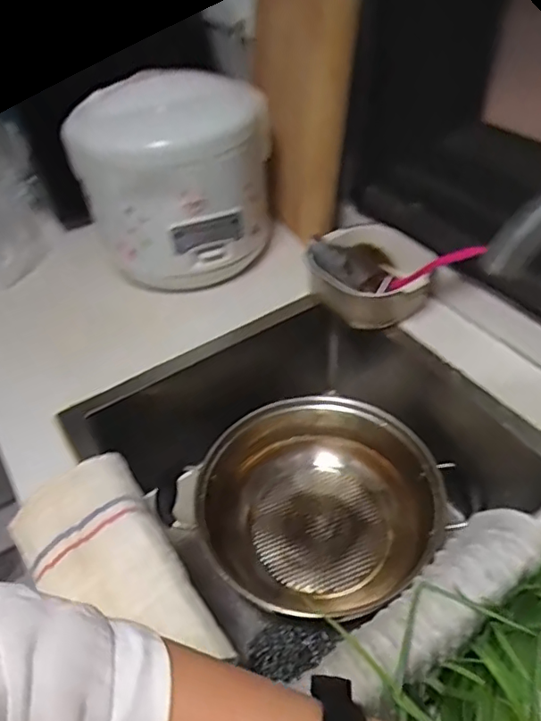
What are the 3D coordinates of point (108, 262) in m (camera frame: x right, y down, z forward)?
(-0.235, -0.142, 0.804)

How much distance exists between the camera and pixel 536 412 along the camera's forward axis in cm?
64.0

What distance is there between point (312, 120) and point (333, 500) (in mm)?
540

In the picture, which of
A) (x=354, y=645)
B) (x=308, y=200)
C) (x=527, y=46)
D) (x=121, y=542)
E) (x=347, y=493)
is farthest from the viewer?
(x=308, y=200)

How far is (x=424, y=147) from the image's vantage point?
744 millimetres

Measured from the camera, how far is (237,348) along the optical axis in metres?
0.750

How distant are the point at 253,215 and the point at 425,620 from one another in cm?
56.2

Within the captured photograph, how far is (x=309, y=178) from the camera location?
0.860 meters

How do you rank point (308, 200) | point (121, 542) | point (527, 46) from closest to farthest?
point (121, 542)
point (527, 46)
point (308, 200)

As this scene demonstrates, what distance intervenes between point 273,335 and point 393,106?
13.15 inches

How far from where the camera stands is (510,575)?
1.569 feet

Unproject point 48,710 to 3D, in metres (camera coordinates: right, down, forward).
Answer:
(-0.094, 0.148, 0.234)

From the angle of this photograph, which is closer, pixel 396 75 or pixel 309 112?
pixel 396 75

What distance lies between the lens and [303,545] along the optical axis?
71.9 centimetres

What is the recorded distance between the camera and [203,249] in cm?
76.6

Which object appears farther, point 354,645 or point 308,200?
point 308,200

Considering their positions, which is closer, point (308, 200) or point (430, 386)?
point (430, 386)

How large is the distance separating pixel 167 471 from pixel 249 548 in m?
0.163

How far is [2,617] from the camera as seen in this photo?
0.257 m

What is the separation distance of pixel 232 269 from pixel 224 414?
0.213 m

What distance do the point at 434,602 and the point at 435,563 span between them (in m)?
0.099

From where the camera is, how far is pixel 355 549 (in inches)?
28.18

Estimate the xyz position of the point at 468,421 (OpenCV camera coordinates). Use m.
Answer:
(0.233, 0.072, 0.655)
